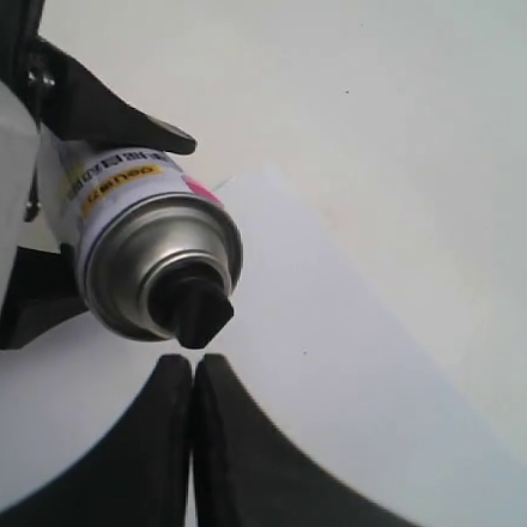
### find the forward offset of the can at (155, 244) from the fingertips along the tool axis
Use cm.
5.6 cm.

### I need the approach-axis distance from the fingertips to the white paper at (333, 368). Use cm.
15.9 cm.

### How far must the arm move sideways so the gripper is aligned with the can at (155, 244) in cm?
0.9 cm left.

### Please say whether the white paper at (333, 368) lies to the right of the robot's hand. Write 1 for yes and 0 for no.
1

